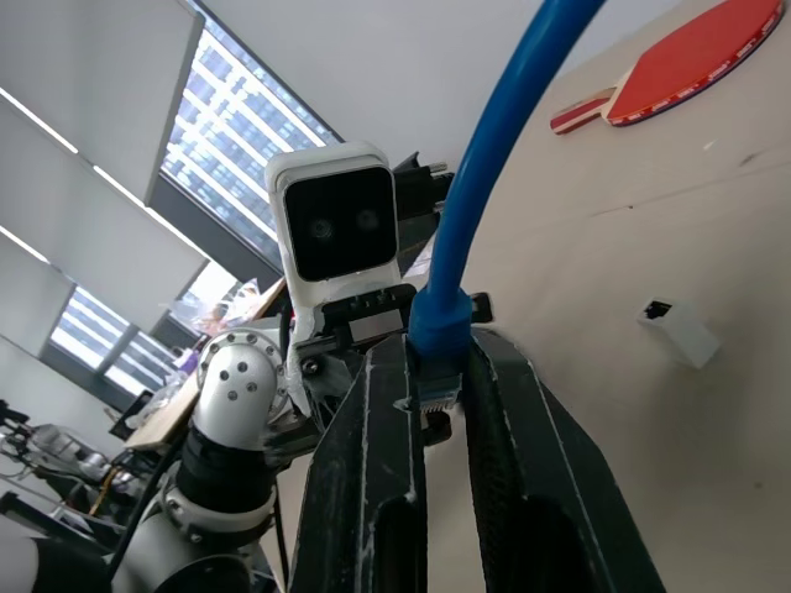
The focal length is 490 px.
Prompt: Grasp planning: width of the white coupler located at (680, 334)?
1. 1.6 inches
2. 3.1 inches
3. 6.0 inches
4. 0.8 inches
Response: 4

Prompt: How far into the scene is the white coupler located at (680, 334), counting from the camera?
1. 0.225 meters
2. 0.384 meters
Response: 1

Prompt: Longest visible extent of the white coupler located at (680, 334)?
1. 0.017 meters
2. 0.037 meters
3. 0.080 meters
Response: 2

